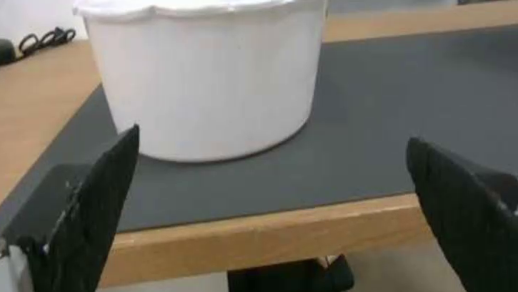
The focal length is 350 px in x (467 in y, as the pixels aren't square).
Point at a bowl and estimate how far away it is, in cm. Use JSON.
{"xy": [209, 68], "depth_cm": 24.4}
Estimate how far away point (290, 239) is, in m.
0.234
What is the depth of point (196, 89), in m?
0.250
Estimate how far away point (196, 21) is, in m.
0.228
